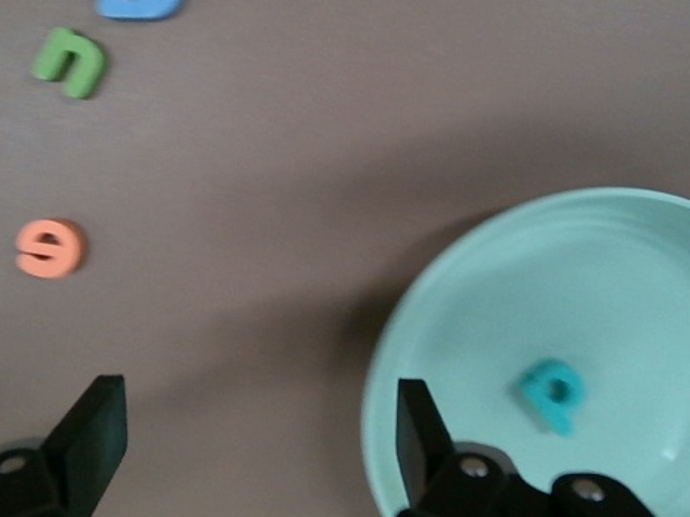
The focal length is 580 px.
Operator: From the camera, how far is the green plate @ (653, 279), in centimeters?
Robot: 25.5 centimeters
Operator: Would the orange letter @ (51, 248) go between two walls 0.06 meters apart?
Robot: yes
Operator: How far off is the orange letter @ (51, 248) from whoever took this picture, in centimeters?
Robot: 24.6 centimeters
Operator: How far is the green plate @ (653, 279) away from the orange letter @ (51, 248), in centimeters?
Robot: 26.7 centimeters
